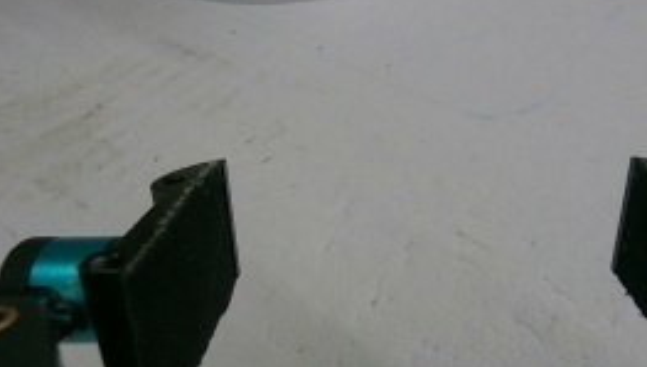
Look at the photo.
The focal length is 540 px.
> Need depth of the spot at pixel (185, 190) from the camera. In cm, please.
9.9 cm.
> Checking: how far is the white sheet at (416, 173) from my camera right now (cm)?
21.0 cm.
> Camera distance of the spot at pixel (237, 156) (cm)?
22.2 cm.
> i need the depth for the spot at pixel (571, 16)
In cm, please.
29.8 cm.
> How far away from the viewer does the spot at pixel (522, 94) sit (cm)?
24.6 cm.
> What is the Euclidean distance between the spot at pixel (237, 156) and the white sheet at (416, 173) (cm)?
7.3 cm.
